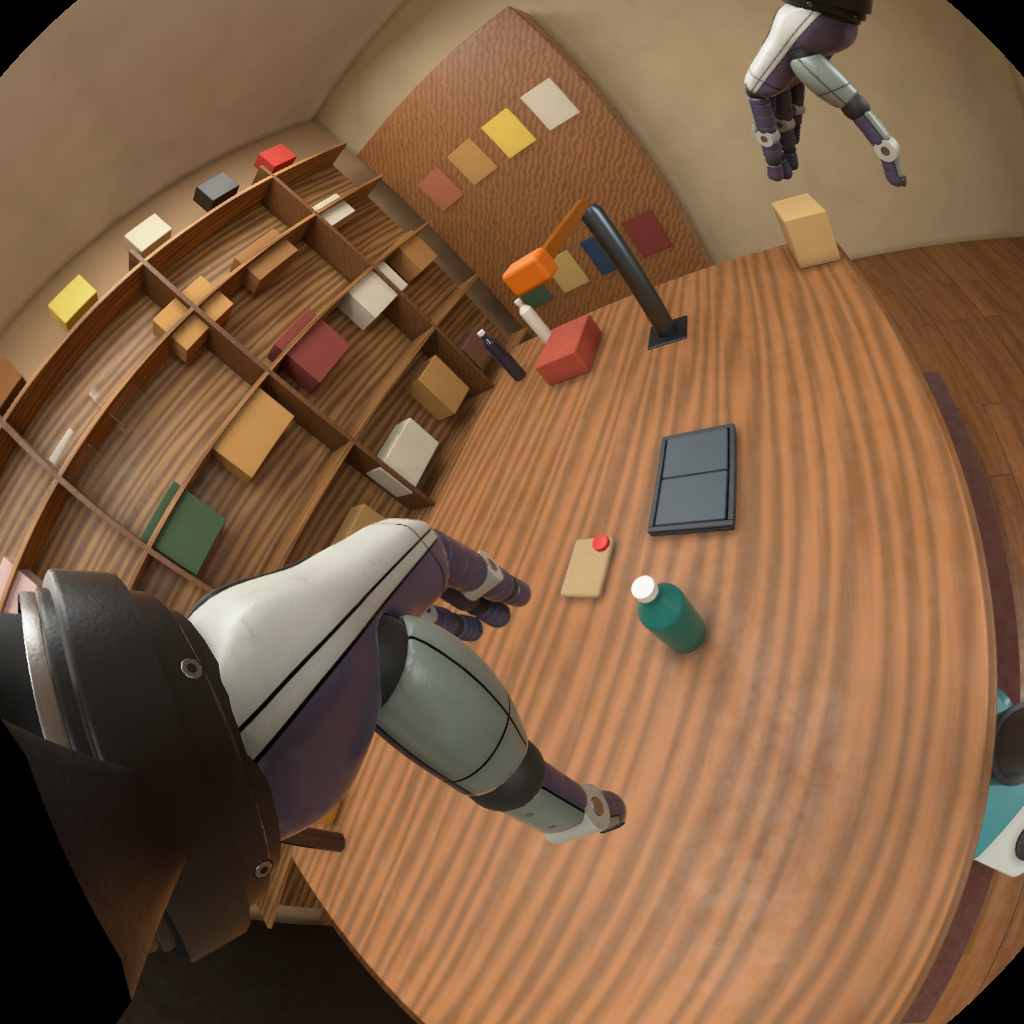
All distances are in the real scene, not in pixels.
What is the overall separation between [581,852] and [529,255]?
3.352 feet

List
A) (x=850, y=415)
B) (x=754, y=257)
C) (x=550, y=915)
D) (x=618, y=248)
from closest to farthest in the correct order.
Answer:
1. (x=550, y=915)
2. (x=850, y=415)
3. (x=618, y=248)
4. (x=754, y=257)

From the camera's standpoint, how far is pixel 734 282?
42.21 inches

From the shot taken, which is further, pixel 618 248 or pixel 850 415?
pixel 618 248

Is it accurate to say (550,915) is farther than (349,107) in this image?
No

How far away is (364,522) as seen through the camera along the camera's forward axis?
1790 millimetres

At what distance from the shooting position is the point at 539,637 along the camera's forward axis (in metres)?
0.832

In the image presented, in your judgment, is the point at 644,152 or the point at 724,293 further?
the point at 644,152

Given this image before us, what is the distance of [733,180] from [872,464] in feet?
7.939

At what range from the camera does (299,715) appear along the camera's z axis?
4.9 cm

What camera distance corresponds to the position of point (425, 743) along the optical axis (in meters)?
0.074

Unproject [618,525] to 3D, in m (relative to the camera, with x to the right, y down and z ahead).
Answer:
(0.234, 0.030, 0.868)

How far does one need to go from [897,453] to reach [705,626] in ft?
1.611

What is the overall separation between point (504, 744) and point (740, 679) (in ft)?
1.967

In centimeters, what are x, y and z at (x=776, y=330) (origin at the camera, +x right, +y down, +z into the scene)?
(70.5, -48.4, 84.4)

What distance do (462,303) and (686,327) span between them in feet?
6.628

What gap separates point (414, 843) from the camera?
678 mm

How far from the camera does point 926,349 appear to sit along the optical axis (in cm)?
110.9

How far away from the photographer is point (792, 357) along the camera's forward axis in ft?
2.517

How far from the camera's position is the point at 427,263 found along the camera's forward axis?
2.174 m

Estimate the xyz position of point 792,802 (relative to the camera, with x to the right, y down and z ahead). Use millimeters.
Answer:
(382, 395, 355)

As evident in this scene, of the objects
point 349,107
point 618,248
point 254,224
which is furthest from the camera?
point 349,107

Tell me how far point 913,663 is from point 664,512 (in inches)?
21.57
